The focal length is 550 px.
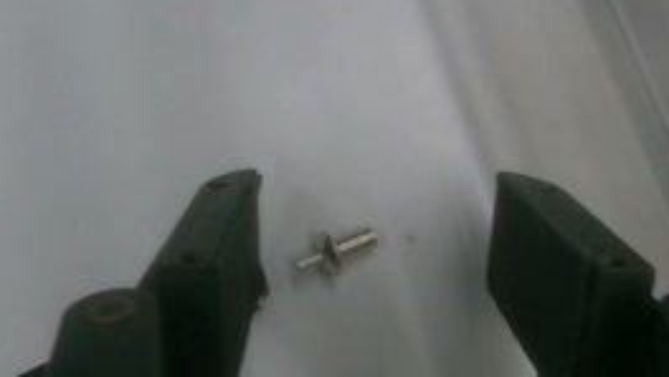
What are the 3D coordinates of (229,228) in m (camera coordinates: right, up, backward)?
(-0.015, -0.006, -0.076)

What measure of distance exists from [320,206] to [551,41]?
0.064 m

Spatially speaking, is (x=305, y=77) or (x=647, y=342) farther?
(x=305, y=77)

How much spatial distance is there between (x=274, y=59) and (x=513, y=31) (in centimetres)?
5.4

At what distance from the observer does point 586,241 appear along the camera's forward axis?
0.072 m

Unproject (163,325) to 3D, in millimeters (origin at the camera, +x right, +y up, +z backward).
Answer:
(-21, -17, -68)

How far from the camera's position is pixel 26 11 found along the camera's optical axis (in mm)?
126

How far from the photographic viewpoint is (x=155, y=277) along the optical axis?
0.067 meters

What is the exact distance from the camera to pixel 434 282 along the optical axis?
0.114m

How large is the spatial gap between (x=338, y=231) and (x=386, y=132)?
2.4 centimetres

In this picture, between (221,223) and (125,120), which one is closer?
(221,223)

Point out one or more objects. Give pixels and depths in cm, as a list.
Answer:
- small metal pin (335, 249): 11.3 cm

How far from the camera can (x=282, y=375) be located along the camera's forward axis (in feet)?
0.364

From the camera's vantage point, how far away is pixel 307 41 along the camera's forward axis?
0.124 metres

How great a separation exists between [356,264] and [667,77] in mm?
81

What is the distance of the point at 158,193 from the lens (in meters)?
0.118

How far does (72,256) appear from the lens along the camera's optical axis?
0.115 meters
